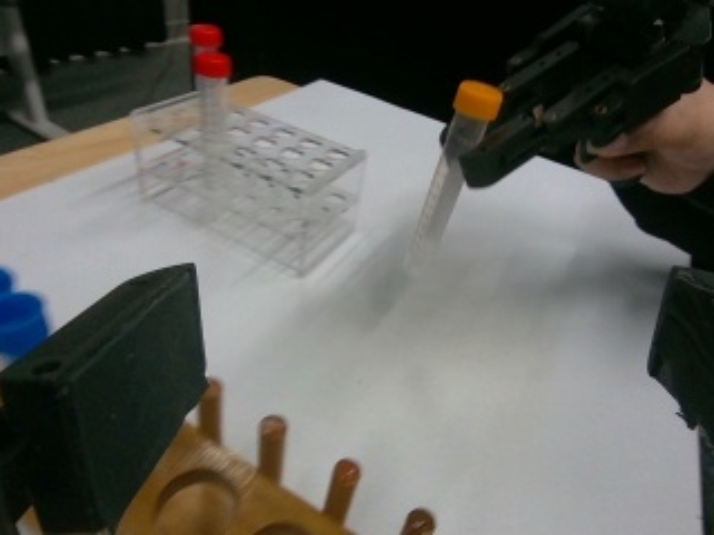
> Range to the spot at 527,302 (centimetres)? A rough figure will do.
Close to 37 centimetres.
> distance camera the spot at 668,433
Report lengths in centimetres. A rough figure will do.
It's roughly 29 centimetres from the lens.
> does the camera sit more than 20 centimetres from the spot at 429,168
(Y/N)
Y
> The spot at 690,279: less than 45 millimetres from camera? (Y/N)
N
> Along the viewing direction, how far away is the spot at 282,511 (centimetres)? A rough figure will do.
Roughly 14 centimetres from the viewpoint.
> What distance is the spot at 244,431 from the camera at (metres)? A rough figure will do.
Looks like 0.25 metres.
